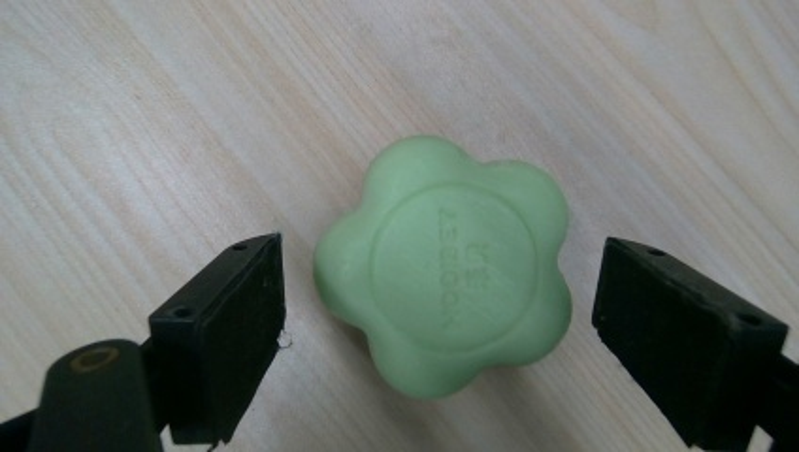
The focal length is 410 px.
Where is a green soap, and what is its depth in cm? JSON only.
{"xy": [436, 274], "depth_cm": 9.5}
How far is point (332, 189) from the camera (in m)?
0.13
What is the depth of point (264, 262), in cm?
8.3
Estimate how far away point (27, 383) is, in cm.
12.4
